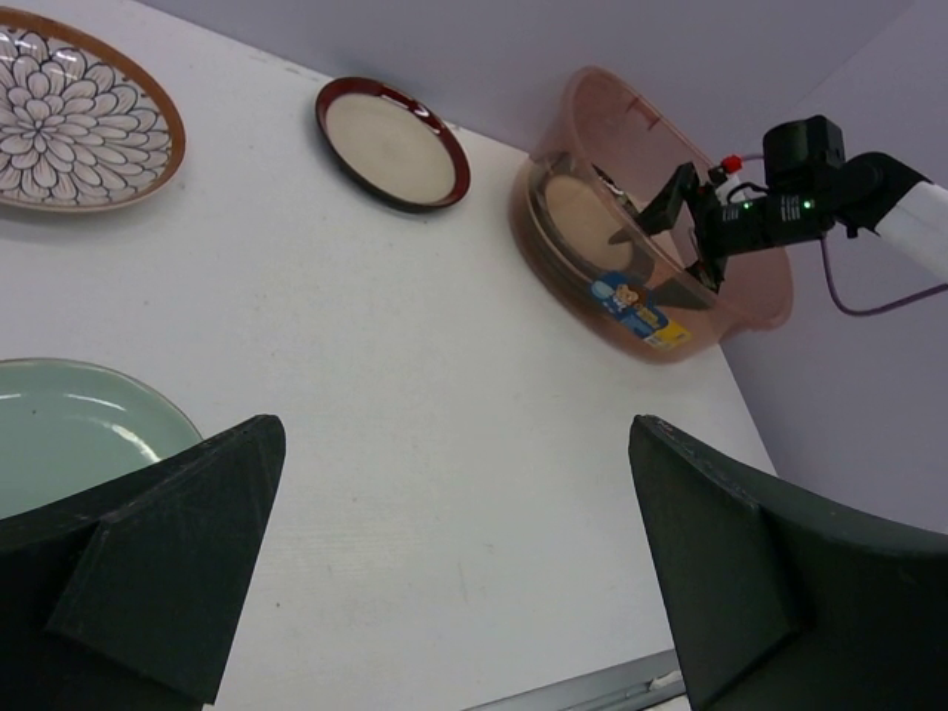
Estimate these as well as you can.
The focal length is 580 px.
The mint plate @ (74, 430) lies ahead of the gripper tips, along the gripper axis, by 12 cm.
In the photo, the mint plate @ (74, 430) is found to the left of the gripper.
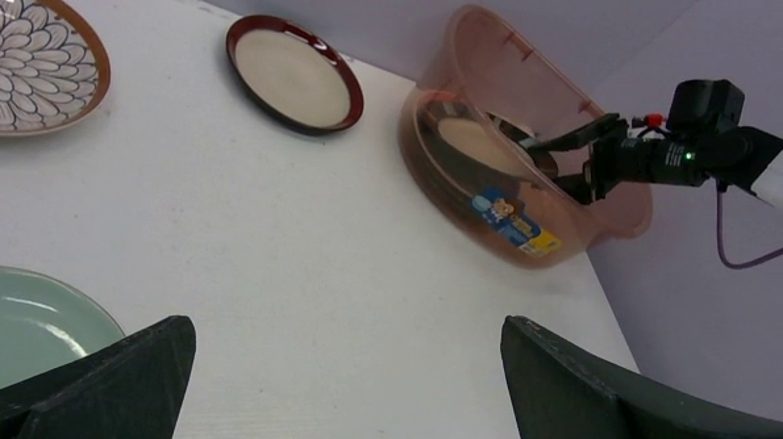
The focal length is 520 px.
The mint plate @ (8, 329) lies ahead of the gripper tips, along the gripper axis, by 12 cm.
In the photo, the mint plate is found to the left of the gripper.
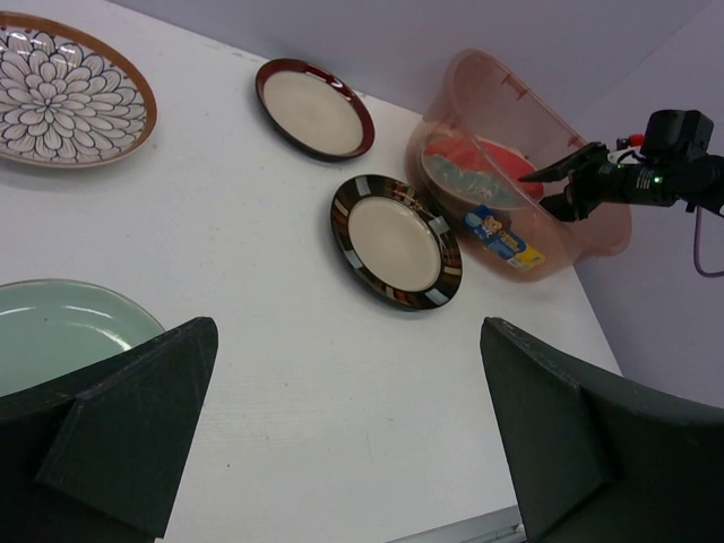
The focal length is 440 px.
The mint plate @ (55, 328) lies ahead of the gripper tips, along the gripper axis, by 12 cm.
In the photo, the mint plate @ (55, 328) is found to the left of the gripper.
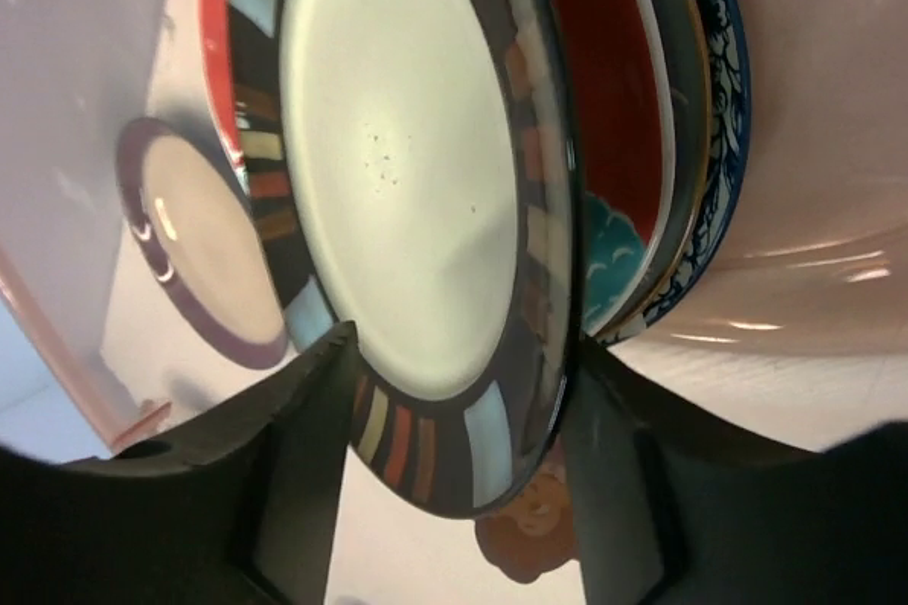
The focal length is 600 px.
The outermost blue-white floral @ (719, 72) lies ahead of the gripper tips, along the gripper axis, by 7 cm.
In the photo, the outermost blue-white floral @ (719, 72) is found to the right of the gripper.
